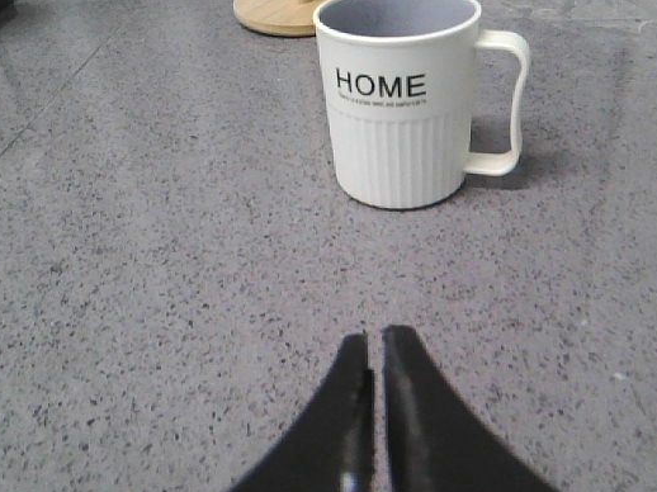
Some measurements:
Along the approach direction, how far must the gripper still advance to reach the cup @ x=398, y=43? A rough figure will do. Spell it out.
one hundred ninety-one millimetres
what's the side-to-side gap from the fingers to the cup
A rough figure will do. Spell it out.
right nine millimetres
